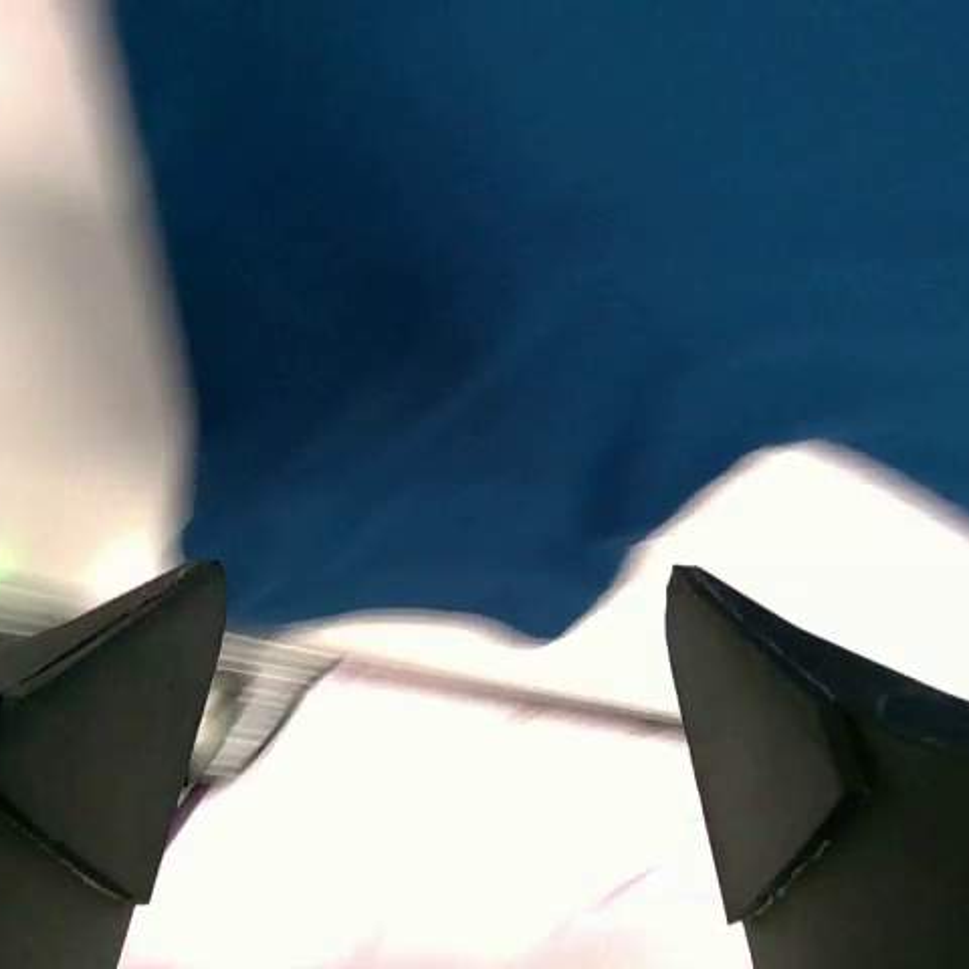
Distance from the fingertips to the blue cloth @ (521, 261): 9.4 cm.
